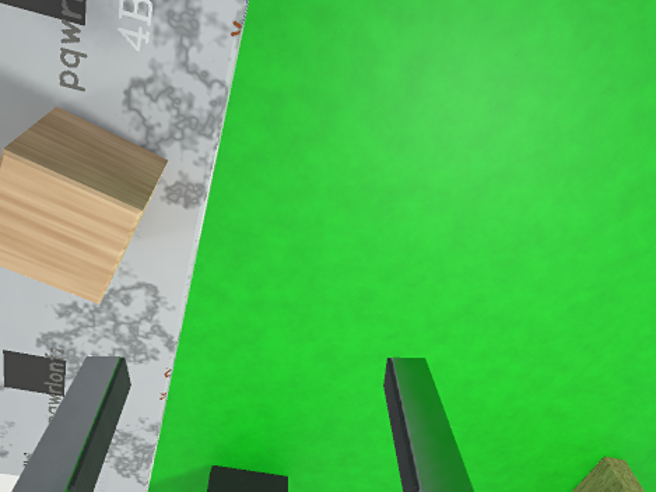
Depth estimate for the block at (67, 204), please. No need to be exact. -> Roughly 7 inches
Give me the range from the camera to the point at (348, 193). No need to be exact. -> Roughly 46 inches
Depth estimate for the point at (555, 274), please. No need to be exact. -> Roughly 53 inches
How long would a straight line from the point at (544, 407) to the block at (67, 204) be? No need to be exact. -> Roughly 67 inches
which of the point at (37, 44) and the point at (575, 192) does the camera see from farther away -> The point at (575, 192)
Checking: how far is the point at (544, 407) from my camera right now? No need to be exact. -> Roughly 64 inches
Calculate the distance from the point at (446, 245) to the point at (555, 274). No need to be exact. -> Roughly 12 inches
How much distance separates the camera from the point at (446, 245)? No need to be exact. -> Roughly 50 inches
